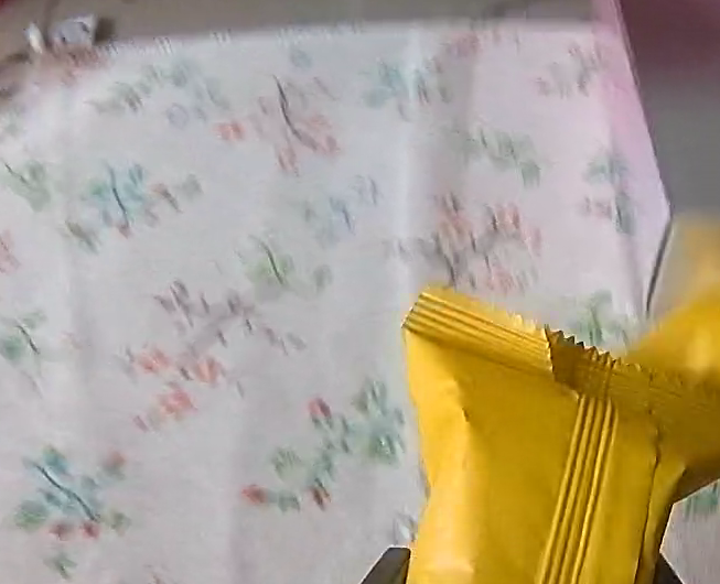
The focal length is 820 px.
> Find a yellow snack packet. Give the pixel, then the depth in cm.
<525, 488>, 11.1 cm
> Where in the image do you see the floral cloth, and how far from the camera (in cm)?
<172, 290>, 28.7 cm
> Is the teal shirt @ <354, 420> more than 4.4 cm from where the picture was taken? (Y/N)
Not in frame
